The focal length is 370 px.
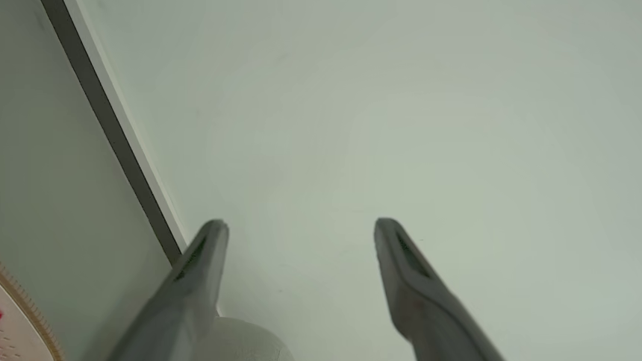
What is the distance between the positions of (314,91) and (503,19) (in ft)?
0.999

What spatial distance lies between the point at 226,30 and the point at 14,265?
484mm

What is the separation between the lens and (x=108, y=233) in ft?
2.271

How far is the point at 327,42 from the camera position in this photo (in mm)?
598

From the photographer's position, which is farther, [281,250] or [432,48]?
[281,250]

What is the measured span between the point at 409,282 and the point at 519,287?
923 mm

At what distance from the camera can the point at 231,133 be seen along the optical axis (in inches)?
27.17

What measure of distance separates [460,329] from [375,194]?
681mm

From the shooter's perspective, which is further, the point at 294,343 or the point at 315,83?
the point at 294,343

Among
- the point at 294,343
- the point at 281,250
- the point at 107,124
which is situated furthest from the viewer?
the point at 294,343

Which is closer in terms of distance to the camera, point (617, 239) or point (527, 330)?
point (617, 239)

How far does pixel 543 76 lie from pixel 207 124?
57.8cm

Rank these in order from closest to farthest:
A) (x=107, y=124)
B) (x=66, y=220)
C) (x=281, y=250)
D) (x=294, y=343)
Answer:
(x=66, y=220), (x=107, y=124), (x=281, y=250), (x=294, y=343)

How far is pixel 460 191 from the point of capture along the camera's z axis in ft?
2.409

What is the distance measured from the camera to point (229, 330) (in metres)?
0.647

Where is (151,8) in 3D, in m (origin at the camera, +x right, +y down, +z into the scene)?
(-0.274, -0.279, 0.578)

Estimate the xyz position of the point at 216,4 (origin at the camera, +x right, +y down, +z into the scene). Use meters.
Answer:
(-0.165, -0.277, 0.573)

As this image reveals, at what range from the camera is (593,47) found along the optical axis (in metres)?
0.586

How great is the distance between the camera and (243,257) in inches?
34.00

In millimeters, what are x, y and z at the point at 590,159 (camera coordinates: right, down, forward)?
(484, -38, 684)

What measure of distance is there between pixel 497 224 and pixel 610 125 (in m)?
0.257

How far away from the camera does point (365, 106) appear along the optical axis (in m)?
0.651

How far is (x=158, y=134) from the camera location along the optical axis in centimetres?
70.0
